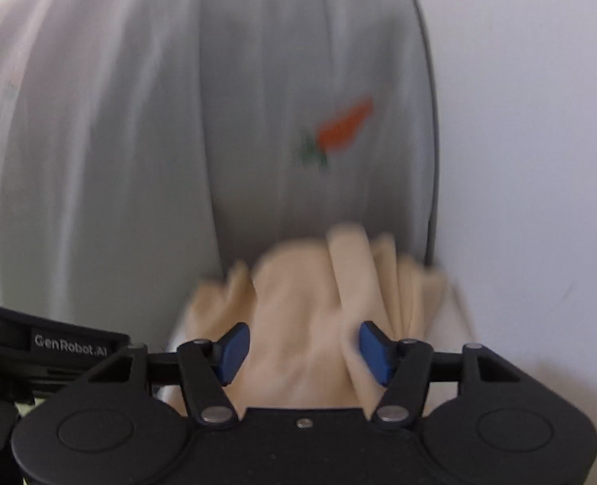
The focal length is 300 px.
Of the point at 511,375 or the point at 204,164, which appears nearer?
the point at 511,375

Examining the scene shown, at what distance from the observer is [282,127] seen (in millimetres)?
227

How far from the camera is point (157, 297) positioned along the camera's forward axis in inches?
11.14

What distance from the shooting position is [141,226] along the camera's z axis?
0.24 metres

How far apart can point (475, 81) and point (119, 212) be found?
0.29 meters

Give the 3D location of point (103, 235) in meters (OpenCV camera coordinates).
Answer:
(-0.180, -0.008, 0.233)

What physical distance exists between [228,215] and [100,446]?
223 millimetres

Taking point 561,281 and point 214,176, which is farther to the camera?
point 214,176

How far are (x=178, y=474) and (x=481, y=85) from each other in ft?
0.72

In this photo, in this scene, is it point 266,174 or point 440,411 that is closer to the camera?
point 440,411

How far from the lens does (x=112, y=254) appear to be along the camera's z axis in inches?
9.64

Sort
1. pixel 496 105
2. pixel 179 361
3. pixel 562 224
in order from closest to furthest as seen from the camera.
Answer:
1. pixel 179 361
2. pixel 562 224
3. pixel 496 105

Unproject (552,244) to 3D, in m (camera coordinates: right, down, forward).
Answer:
(0.126, 0.000, 0.109)

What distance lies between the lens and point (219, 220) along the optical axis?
0.25 metres

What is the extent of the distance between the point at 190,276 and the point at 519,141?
0.935 feet

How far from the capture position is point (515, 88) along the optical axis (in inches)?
4.46

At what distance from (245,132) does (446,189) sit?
0.17 meters

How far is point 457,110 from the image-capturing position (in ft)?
0.58

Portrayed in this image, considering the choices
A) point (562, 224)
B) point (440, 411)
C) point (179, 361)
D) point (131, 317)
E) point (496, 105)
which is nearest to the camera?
point (440, 411)

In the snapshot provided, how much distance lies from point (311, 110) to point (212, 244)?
0.14 metres

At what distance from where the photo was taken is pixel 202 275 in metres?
0.28

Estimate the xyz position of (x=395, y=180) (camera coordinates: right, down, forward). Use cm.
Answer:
(8.3, -5.4, 24.5)

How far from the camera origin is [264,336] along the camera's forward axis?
19.0 centimetres
